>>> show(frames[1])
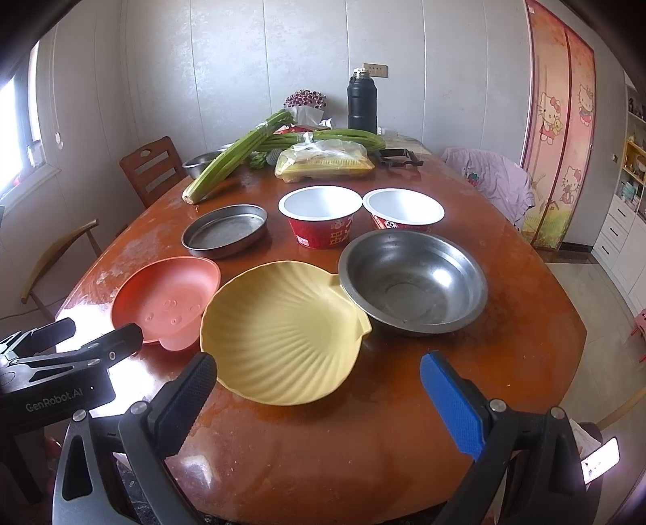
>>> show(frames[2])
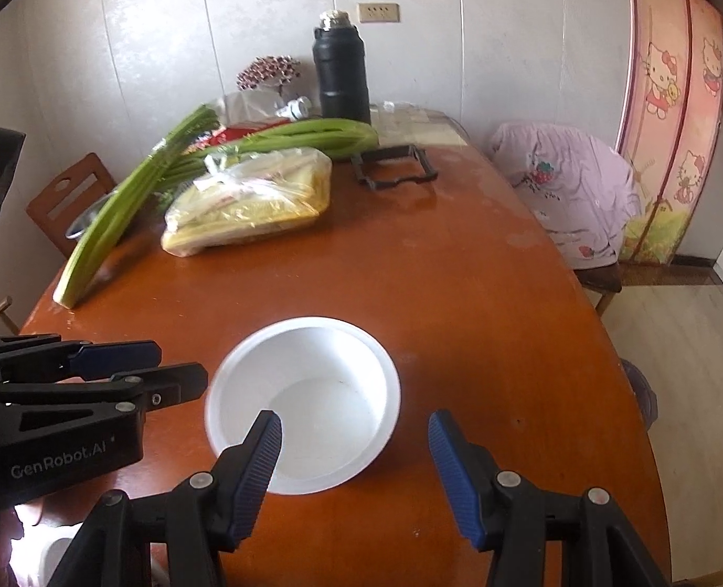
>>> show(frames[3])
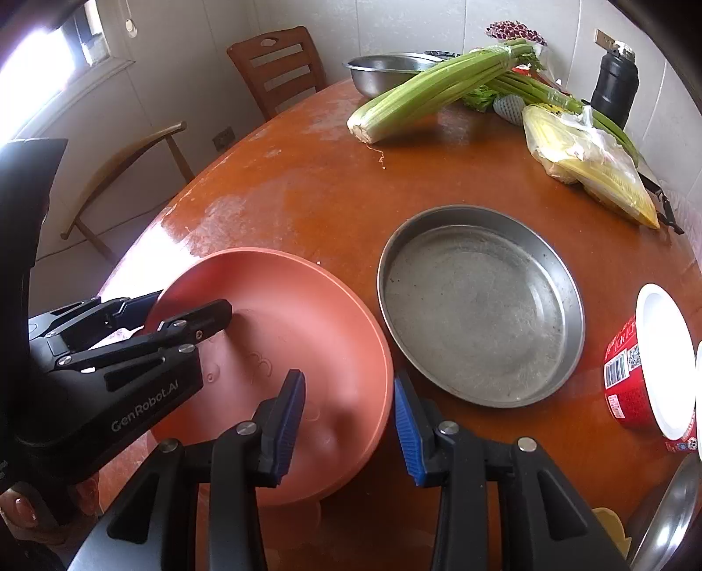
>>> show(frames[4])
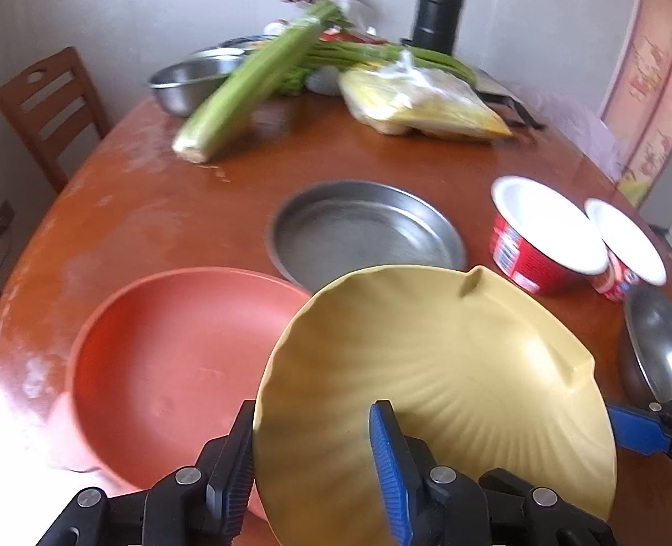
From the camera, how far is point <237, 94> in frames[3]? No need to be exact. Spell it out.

eighty-one centimetres

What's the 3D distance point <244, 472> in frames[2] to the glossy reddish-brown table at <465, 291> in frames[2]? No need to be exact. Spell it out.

twenty-five centimetres

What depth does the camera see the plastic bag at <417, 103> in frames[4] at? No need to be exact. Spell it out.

thirty-six centimetres

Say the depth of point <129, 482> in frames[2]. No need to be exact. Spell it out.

seventeen centimetres

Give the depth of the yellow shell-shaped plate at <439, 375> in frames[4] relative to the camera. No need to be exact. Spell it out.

thirteen centimetres

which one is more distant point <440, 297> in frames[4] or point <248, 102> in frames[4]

point <248, 102> in frames[4]

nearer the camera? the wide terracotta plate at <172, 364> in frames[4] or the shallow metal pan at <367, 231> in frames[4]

the wide terracotta plate

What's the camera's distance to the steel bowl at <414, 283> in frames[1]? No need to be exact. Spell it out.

twenty-six centimetres

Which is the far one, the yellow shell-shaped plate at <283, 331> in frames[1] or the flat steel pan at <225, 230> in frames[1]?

the flat steel pan

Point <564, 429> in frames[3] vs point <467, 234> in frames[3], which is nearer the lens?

point <564, 429> in frames[3]

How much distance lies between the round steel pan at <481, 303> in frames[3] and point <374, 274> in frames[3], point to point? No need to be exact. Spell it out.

seven centimetres

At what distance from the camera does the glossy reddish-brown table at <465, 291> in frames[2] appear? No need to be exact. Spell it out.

twenty-eight centimetres

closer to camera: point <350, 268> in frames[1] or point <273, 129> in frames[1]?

point <350, 268> in frames[1]

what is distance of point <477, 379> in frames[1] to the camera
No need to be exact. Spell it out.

seventeen centimetres

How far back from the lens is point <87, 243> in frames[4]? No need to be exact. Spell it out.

twenty-five centimetres

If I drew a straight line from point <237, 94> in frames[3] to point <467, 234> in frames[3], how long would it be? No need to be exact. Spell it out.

one hundred nineteen centimetres

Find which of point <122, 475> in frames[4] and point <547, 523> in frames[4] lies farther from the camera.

point <122, 475> in frames[4]

